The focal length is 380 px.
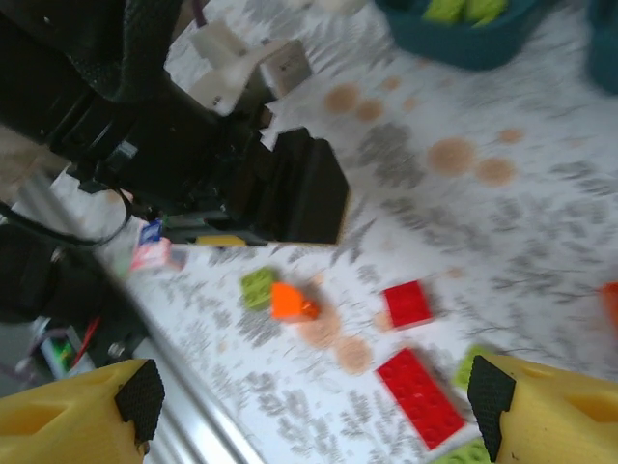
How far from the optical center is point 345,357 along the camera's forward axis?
1.032 ft

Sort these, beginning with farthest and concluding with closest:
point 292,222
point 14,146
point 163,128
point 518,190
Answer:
point 14,146
point 518,190
point 292,222
point 163,128

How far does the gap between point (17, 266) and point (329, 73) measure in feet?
1.237

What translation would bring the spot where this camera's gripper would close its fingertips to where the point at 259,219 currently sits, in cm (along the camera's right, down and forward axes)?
(-2.5, -4.1, 7.9)

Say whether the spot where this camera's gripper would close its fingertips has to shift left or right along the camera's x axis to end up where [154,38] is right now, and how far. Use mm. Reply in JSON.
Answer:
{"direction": "left", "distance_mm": 53}

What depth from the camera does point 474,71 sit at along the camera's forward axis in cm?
37.1

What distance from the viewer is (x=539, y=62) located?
35.0cm

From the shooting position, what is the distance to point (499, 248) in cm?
30.1

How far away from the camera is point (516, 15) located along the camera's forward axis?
300 millimetres

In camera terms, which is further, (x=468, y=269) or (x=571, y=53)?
(x=571, y=53)

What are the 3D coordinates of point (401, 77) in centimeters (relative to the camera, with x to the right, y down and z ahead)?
(9.6, -16.6, 40.5)

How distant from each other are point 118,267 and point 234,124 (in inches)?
13.93

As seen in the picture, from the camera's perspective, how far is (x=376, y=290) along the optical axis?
12.84 inches

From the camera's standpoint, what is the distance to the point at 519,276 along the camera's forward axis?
0.287 m

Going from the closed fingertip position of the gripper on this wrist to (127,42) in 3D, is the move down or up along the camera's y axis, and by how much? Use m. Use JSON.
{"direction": "up", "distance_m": 0.095}

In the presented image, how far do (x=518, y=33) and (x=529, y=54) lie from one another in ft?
0.148

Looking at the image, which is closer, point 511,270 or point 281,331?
point 511,270

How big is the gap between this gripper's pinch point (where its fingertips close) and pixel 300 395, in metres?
0.245

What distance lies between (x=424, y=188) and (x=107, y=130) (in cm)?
27.0

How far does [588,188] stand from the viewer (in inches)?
11.52

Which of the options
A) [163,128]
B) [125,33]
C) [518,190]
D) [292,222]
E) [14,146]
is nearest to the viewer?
[125,33]

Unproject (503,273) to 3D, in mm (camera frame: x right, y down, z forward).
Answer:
(150, 32, 293)

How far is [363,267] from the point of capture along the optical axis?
0.339 meters

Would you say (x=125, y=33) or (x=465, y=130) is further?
(x=465, y=130)

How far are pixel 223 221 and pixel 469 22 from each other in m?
0.364

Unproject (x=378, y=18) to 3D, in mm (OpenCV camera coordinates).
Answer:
(80, -257, 452)
